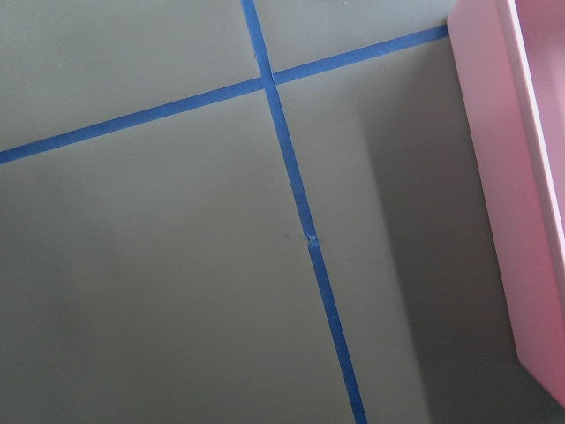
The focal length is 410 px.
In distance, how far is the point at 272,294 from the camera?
0.344 m

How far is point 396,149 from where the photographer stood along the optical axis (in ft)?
1.097

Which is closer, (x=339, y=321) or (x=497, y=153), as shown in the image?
(x=497, y=153)

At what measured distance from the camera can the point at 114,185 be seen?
1.119 feet

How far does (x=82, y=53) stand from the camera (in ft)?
1.098

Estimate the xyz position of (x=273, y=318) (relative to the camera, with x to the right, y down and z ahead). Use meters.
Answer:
(-0.008, 0.087, 0.345)

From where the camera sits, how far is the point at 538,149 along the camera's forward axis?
0.237 meters

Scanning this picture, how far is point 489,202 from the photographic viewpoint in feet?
1.064

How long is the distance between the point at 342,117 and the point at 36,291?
295 millimetres

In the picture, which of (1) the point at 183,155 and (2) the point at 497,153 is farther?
(1) the point at 183,155

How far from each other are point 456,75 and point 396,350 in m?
0.230

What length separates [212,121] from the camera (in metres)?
0.336

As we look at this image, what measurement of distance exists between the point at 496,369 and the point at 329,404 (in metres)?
0.143

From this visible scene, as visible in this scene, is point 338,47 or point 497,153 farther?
point 338,47

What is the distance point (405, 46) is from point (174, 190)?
0.724 feet

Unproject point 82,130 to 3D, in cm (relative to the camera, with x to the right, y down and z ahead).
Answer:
(-16.5, -6.9, 33.9)

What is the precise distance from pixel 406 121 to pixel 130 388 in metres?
0.323

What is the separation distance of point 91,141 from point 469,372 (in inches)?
14.53

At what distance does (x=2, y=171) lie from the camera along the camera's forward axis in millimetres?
342

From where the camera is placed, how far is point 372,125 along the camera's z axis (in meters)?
0.334

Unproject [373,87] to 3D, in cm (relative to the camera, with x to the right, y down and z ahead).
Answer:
(7.3, -10.2, 33.2)
